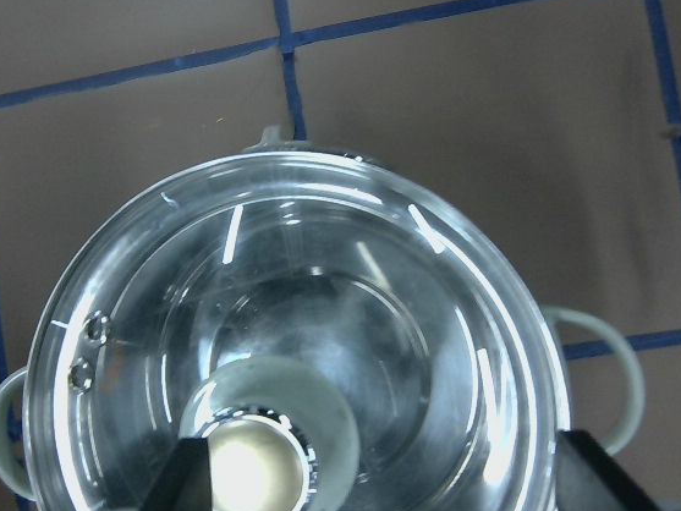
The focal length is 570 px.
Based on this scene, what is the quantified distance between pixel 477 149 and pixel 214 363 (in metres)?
0.217

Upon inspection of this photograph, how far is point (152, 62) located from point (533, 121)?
0.268m

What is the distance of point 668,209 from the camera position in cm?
36.4

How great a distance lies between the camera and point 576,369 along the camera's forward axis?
0.370 m

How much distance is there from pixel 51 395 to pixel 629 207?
35.0 cm

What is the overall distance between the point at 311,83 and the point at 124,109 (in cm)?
13.6

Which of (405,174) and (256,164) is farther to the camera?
(405,174)

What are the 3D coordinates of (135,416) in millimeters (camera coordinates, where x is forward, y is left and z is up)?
(303, 109, -85)

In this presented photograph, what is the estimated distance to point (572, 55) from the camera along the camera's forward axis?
37.1 cm

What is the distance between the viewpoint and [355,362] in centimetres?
33.6

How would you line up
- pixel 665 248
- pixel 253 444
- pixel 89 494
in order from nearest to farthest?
pixel 253 444
pixel 89 494
pixel 665 248

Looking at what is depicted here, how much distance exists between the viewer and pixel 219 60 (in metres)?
0.397

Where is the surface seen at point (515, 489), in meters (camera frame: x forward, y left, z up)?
(0.259, -0.079, -0.105)

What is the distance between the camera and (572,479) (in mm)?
136

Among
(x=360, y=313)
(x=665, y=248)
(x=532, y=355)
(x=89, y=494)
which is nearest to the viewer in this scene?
(x=532, y=355)

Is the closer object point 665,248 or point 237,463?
point 237,463

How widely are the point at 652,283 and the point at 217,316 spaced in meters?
0.274

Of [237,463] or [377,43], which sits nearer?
[237,463]

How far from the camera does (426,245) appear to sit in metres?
0.269

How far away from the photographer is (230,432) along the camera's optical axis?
19.5 centimetres

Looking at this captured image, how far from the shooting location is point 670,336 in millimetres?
363

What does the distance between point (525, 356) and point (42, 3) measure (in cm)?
41.2

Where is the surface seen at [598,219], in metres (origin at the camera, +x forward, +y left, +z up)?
(0.369, -0.167, 0.023)
